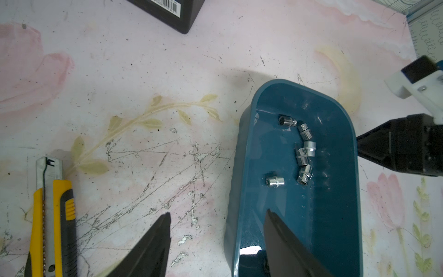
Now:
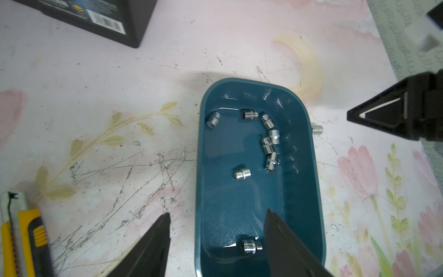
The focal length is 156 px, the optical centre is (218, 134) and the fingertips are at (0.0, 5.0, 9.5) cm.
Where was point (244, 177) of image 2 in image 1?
[278, 185]
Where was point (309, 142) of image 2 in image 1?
[352, 159]
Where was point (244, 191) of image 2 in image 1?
[274, 200]
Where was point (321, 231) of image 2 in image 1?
[360, 258]
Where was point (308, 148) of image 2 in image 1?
[351, 165]
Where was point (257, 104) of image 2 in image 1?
[295, 112]
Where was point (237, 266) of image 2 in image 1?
[260, 276]
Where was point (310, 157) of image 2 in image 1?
[352, 176]
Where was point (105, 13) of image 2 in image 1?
out of view
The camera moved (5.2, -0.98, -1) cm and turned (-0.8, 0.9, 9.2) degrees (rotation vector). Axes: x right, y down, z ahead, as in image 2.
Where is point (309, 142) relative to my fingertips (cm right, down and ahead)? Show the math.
Same point in image 1: (352, 159)
Lens distortion: small
With the camera's turn undone = (352, 159) rotated by (0.8, -0.9, -9.2) degrees = (350, 135)
Shift in x = 350 - 309 = 41 px
Pixels from centre = 350 - 218 = 132 px
Depth = (focal length × move right - pixels from centre × move ahead) / shift = (156 × 5.2 - 132 × (-1)) / 41 = (811.2 - (-132)) / 41 = 943.2 / 41 = 23.0 cm
Right of the camera ≈ 13.4 cm
Down from the camera ≈ 1.0 cm
Offset = (right, down, depth) - fingertips = (13.4, 1.0, 23.0) - (0.0, 5.0, 9.5) = (13.4, -4.0, 13.5) cm
Would closing now pinch that exact spot? no
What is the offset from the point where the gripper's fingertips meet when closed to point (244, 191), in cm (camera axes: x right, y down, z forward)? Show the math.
Same point in image 1: (274, 200)
Lens distortion: small
With the camera's turn undone = (274, 200) rotated by (0.8, -0.9, -9.2) degrees = (280, 188)
Shift in x = 280 - 244 = 36 px
Pixels from centre = 280 - 218 = 62 px
Depth = (focal length × move right - pixels from centre × move ahead) / shift = (156 × 5.2 - 62 × (-1)) / 36 = (811.2 - (-62)) / 36 = 873.2 / 36 = 24.3 cm
Right of the camera ≈ 4.0 cm
Down from the camera ≈ 8.3 cm
Offset = (right, down, depth) - fingertips = (4.0, 8.3, 24.3) - (0.0, 5.0, 9.5) = (4.0, 3.3, 14.8) cm
Would closing now pinch that exact spot? no
